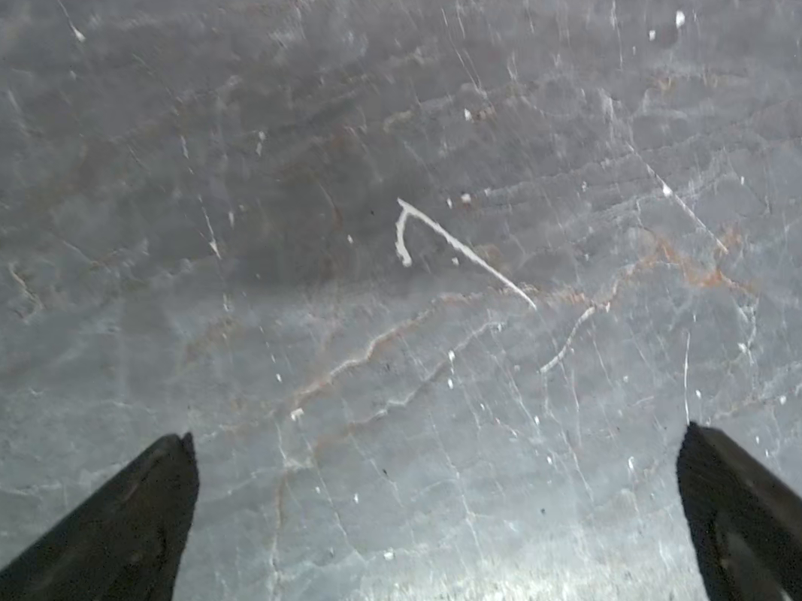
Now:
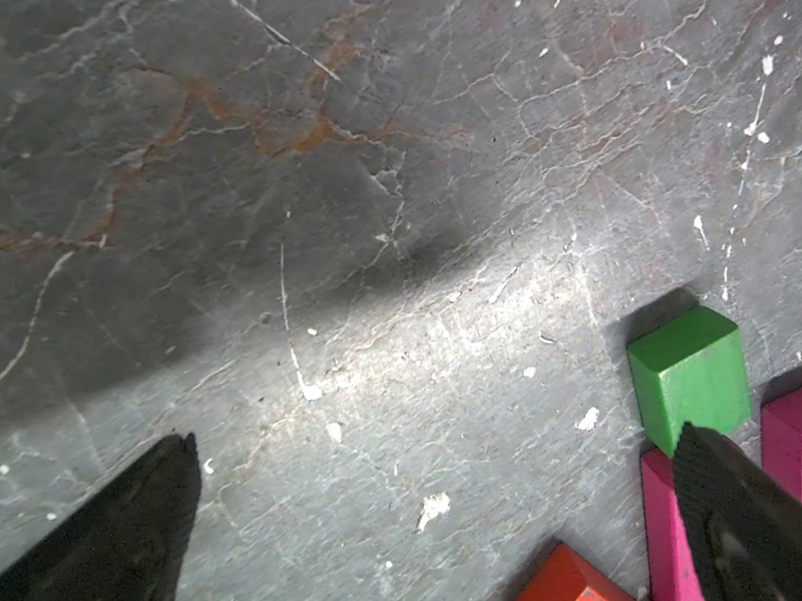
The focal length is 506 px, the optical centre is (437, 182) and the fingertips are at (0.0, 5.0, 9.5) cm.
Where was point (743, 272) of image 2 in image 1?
out of view
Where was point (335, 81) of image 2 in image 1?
[725, 252]
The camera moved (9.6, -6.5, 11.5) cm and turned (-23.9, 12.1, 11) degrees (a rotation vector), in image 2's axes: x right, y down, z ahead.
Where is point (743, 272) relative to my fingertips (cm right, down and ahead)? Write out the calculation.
In image 1: out of view, so can't triangulate
Depth by eye ≈ 16.3 cm
Right of the camera ≈ 9.9 cm
Down from the camera ≈ 2.7 cm
From the fingertips = (right, down, depth) - fingertips = (9.9, 2.7, 16.3) - (0.0, 5.0, 9.5) = (9.9, -2.3, 6.8) cm
Between the fingers? no
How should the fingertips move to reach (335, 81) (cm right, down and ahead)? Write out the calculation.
In image 1: (725, 252)
Lens distortion: small
Corrected for the turn = (725, 252) rotated by (23.9, -12.1, -11) degrees = (594, -5)
Disparity in x = 594 - 335 = 259 px
Pixels from centre = 594 - 437 = 157 px
Depth = (focal length * move right - pixels from centre * move ahead) / disparity = (506 * 9.6 - 157 * 11.5) / 259 = (4857.6 - 1805.5) / 259 = 3052.1 / 259 = 11.8 cm
Right of the camera ≈ -2.4 cm
Down from the camera ≈ -2.2 cm
From the fingertips = (right, down, depth) - fingertips = (-2.4, -2.2, 11.8) - (0.0, 5.0, 9.5) = (-2.4, -7.2, 2.3) cm
Between the fingers? no
